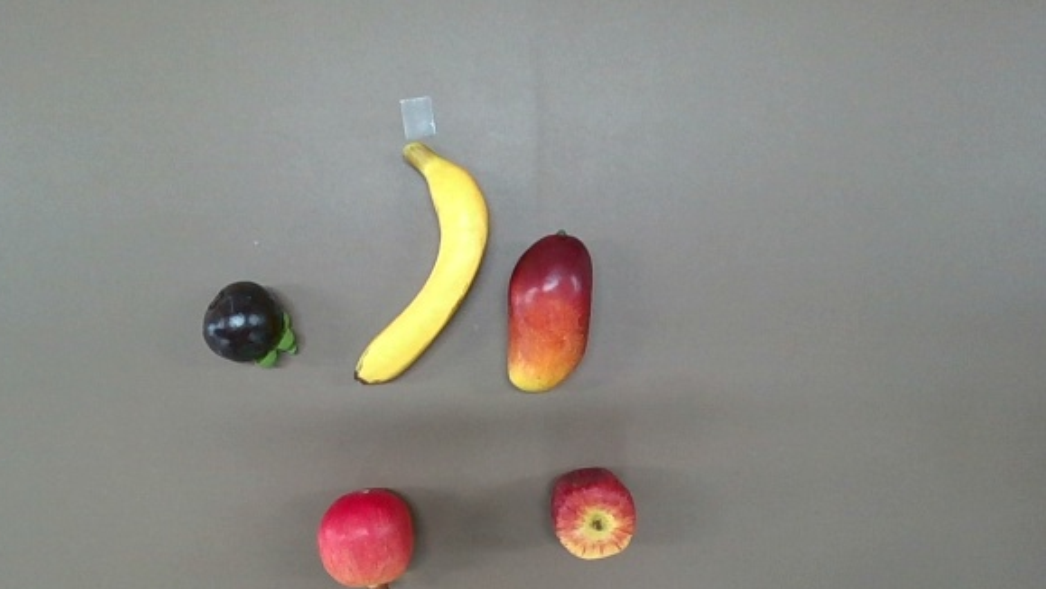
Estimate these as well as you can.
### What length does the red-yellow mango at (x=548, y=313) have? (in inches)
Around 4.5in long.

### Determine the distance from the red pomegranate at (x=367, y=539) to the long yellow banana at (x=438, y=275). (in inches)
Looks like 8.2in.

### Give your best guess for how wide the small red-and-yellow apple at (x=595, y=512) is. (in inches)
Close to 2.5in.

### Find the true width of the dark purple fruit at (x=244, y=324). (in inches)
Best guess: 2.4in.

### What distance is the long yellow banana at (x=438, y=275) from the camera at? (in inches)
That's 20.9in.

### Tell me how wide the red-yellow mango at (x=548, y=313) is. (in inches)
2.4in, roughly.

